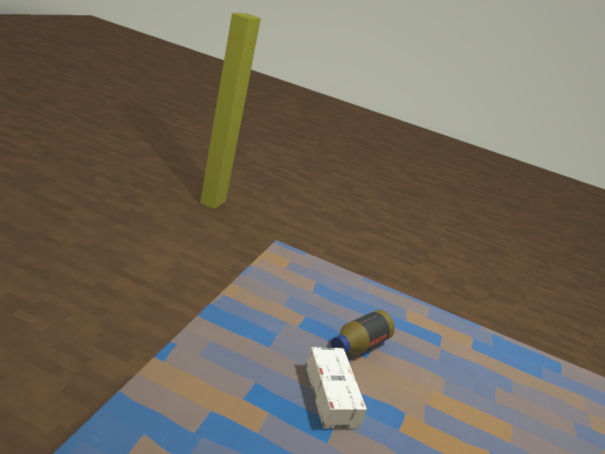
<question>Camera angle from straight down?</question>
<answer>about 63 degrees</answer>
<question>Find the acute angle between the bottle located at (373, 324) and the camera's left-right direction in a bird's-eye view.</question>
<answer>about 43 degrees</answer>
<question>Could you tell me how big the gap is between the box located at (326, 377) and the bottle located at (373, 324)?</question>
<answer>about 7mm</answer>
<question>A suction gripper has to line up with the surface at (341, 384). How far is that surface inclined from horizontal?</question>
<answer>about 0 degrees</answer>
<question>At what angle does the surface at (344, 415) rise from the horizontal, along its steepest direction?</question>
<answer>about 90 degrees</answer>
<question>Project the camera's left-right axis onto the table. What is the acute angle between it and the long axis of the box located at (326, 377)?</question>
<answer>about 78 degrees</answer>
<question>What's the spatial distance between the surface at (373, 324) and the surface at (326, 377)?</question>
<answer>about 153mm</answer>
